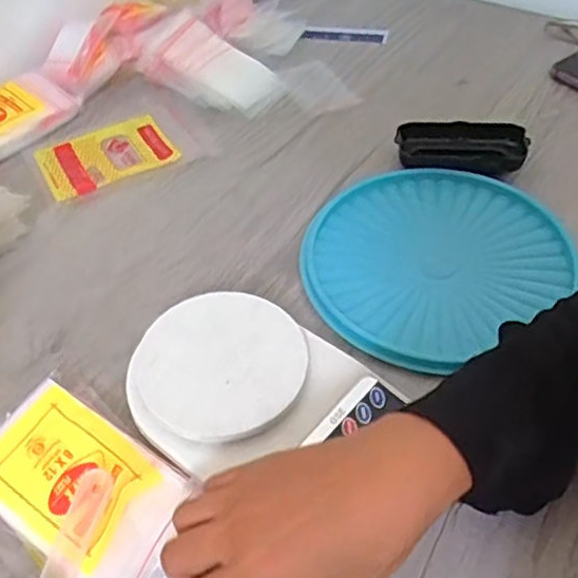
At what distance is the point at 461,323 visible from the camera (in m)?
0.486

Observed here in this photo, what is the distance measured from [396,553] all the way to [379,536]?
1.1 centimetres

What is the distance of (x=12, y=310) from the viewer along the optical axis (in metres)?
0.516

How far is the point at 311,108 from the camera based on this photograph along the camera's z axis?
26.51 inches

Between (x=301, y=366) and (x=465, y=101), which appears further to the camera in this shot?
(x=465, y=101)

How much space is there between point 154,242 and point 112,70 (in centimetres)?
23.4

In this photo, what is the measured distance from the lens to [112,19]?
71.1cm

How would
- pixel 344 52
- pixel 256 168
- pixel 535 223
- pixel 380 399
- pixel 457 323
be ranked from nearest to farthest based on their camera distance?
pixel 380 399 → pixel 457 323 → pixel 535 223 → pixel 256 168 → pixel 344 52

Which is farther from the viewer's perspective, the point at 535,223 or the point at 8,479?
the point at 535,223

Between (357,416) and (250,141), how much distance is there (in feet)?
1.046

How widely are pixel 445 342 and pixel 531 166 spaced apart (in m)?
0.240

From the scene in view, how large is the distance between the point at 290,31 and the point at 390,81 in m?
0.126

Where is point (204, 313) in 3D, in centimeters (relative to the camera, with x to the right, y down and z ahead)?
(-6.0, 1.7, 46.0)

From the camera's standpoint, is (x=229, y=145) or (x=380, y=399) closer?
(x=380, y=399)

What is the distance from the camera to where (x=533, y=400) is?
0.413 m

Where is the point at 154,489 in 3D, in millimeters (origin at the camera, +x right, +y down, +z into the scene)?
(-80, 119, 384)

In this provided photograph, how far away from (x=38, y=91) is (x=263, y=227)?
301 millimetres

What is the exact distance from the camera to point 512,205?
0.564 m

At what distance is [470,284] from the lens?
20.28 inches

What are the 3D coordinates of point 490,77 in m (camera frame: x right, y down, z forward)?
(0.203, -0.213, 0.688)

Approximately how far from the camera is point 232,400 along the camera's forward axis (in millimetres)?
415

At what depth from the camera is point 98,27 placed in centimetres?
71.0

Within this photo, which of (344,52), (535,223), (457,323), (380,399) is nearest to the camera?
(380,399)
